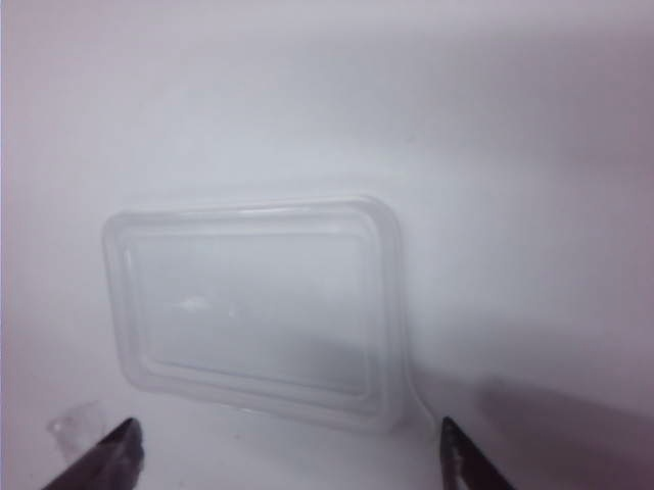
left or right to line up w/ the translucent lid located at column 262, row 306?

left

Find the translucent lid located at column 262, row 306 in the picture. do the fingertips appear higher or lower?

lower

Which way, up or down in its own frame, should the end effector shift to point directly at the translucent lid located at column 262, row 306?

down

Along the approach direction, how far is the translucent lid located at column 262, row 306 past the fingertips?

6 centimetres

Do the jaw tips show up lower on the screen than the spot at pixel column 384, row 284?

yes

